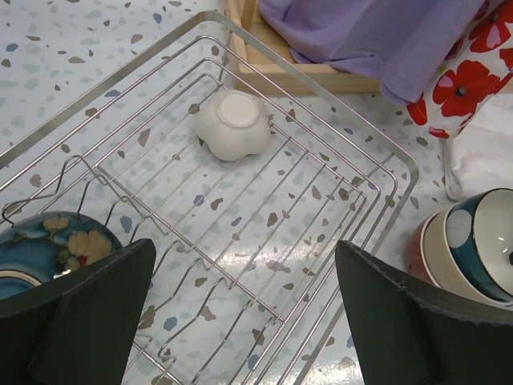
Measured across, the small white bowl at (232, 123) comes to 8.8 cm.
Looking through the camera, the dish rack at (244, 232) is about 38.9 cm away.
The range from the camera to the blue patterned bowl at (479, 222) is 30.1 cm.
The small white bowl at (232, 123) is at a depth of 36.3 cm.
